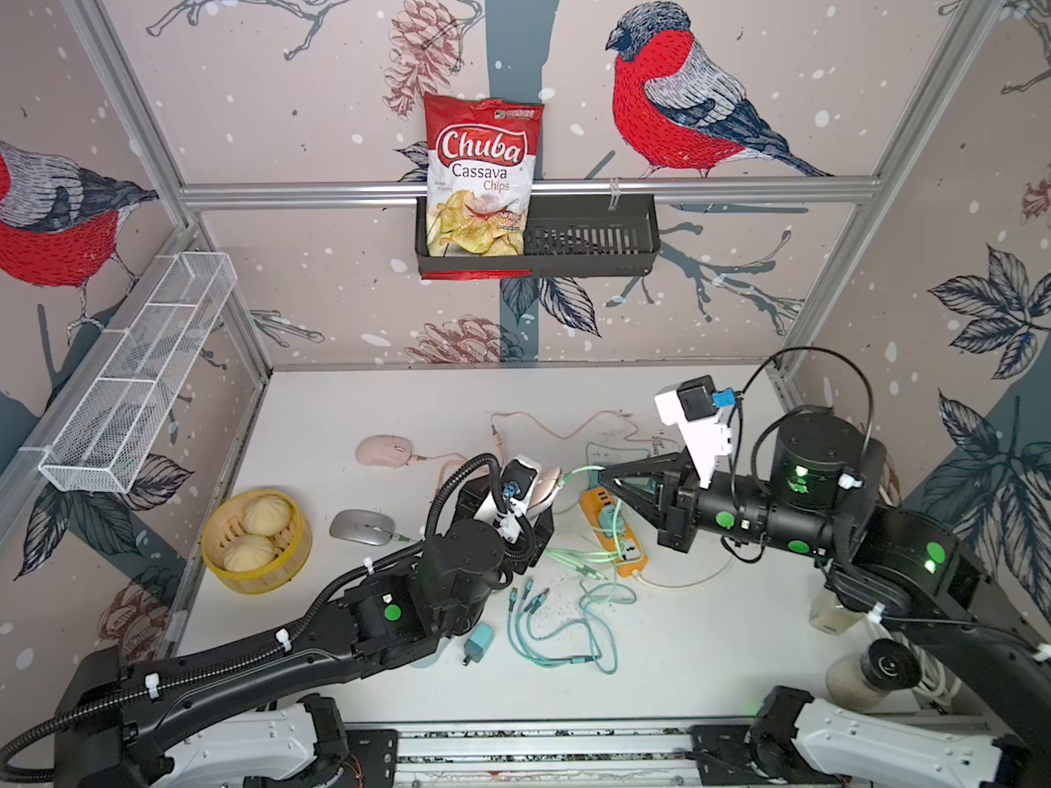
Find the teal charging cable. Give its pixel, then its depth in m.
(573, 643), 0.851 m
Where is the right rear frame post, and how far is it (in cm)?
(810, 309), 114.3 cm
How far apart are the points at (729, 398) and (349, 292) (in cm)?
88.4
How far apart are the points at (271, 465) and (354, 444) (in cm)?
16.0
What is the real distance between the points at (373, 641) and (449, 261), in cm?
61.1
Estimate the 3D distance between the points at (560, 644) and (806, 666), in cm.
36.8
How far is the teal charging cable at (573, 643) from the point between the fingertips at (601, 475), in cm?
41.5
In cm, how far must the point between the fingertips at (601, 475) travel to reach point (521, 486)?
8.2
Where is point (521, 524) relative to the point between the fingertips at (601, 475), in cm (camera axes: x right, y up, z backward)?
-8.2, -4.9, 0.3
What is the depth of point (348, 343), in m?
1.24
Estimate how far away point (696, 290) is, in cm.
114.3
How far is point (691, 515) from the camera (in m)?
0.47
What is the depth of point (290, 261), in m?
1.08
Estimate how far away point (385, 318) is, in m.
1.19
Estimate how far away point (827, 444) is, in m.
0.41
